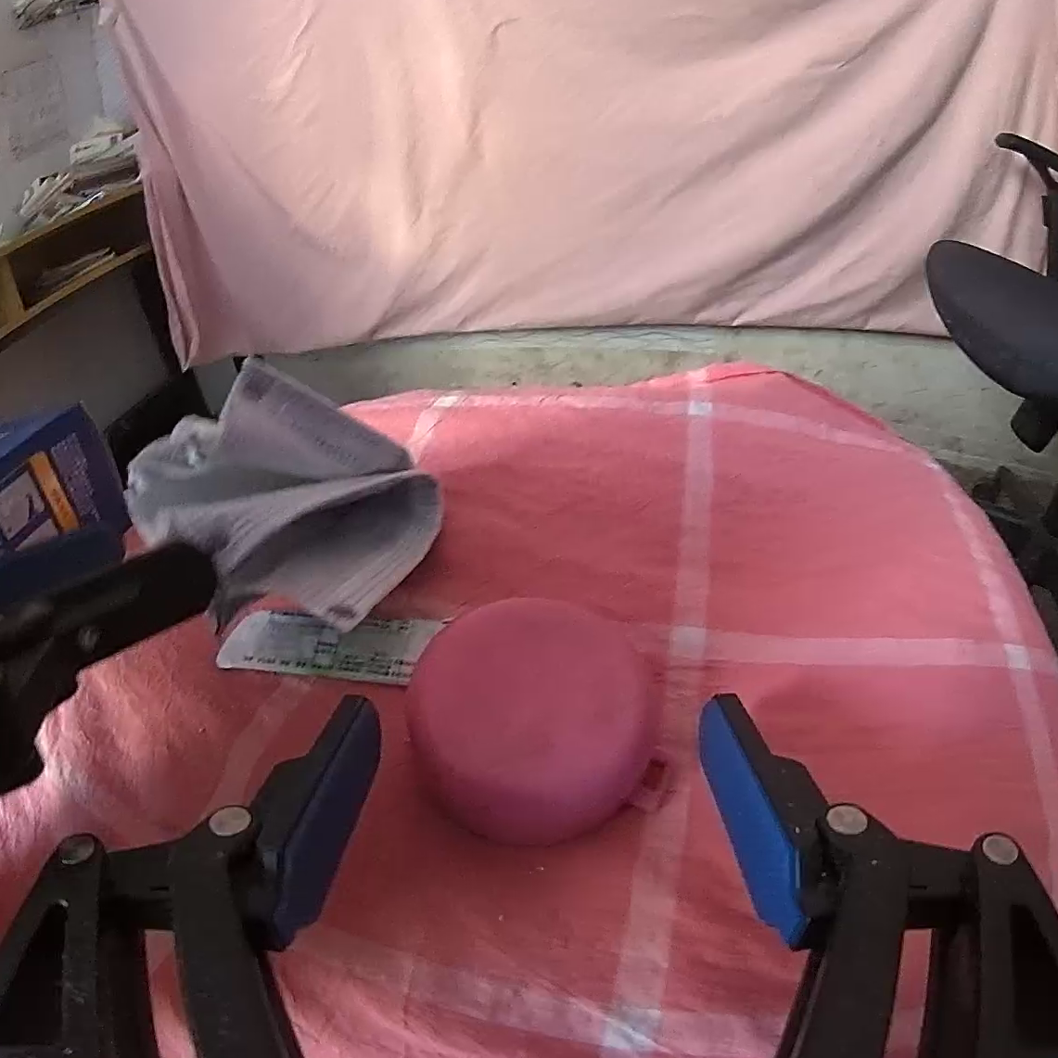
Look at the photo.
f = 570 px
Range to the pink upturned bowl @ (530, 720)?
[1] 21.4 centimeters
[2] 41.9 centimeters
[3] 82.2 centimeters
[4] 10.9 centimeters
4
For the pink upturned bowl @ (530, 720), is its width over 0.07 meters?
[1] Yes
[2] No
2
